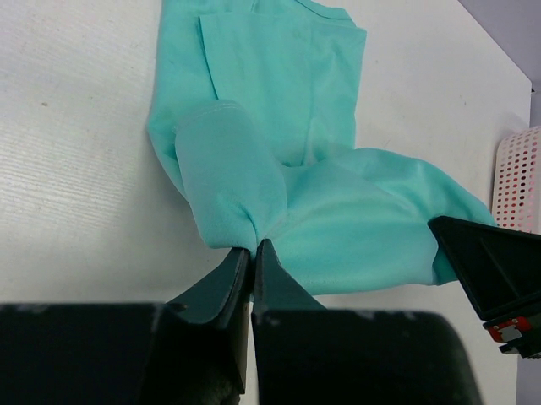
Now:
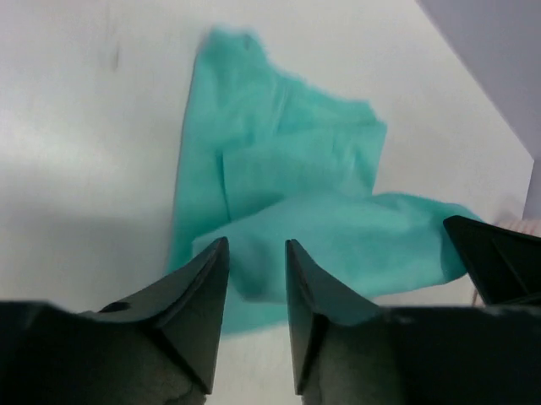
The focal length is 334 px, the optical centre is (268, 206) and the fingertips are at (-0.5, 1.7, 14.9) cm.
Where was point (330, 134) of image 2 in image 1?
[307, 25]
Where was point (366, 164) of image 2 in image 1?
[347, 60]
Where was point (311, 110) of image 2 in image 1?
[284, 3]
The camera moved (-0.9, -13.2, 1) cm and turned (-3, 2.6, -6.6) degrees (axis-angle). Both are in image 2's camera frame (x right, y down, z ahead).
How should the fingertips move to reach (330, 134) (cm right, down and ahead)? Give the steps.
Match in image 1: (307, 25)
Lens distortion: small
With the camera's turn undone = (307, 25) rotated by (3, -2.6, 6.6) degrees = (315, 8)
Parallax in y = 8 − 134 = -126 px
Pixels from centre = 8 − 206 = -198 px
Depth = (focal length × move down − pixels from centre × move ahead) ÷ parallax = (334 × (-13.2) − (-198) × 1) ÷ (-126) = (-4408.8 − (-198)) ÷ (-126) = -4210.8 ÷ (-126) = 33.4 cm
Right of the camera = (x − centre x) × depth ÷ focal length = (330 − 268) × 33.4 ÷ 334 = 6.2 cm
Down from the camera = (y − centre y) × depth ÷ focal length = (134 − 206) × 33.4 ÷ 334 = -7.2 cm
Offset = (right, down, depth) − fingertips = (6.2, -7.2, 33.4) − (-0.5, 1.7, 14.9) = (6.7, -8.9, 18.5) cm
If I closed now, would that point be between the fingertips? no
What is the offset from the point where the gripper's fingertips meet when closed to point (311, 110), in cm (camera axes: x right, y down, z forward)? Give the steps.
Match in image 1: (284, 3)
Lens distortion: small
With the camera's turn undone = (284, 3) rotated by (3, -2.6, 6.6) degrees = (294, -19)
Parallax in y = -19 − 110 = -129 px
Pixels from centre = -19 − 206 = -225 px
Depth = (focal length × move down − pixels from centre × move ahead) ÷ parallax = (334 × (-13.2) − (-225) × 1) ÷ (-129) = (-4408.8 − (-225)) ÷ (-129) = -4183.8 ÷ (-129) = 32.4 cm
Right of the camera = (x − centre x) × depth ÷ focal length = (311 − 268) × 32.4 ÷ 334 = 4.2 cm
Down from the camera = (y − centre y) × depth ÷ focal length = (110 − 206) × 32.4 ÷ 334 = -9.3 cm
Offset = (right, down, depth) − fingertips = (4.2, -9.3, 32.4) − (-0.5, 1.7, 14.9) = (4.7, -11.0, 17.5) cm
If I closed now, would that point be between the fingertips? no
